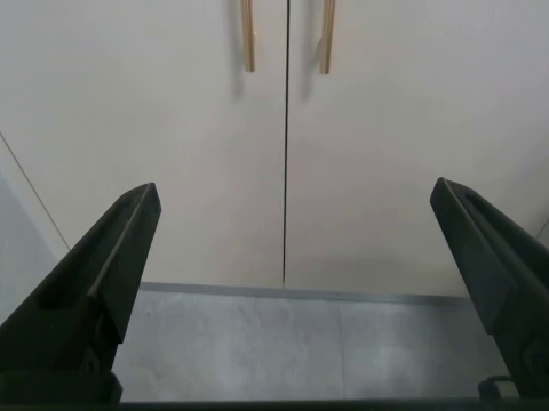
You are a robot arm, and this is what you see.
What is the depth value of the surface at <541, 222>?
Answer:
0.558 m.
From the camera, how far is the cupboard doors at <285, 137>?
Answer:
0.463 m.
The surface at <32, 263> is how far from the camera?
Answer:
0.598 m.
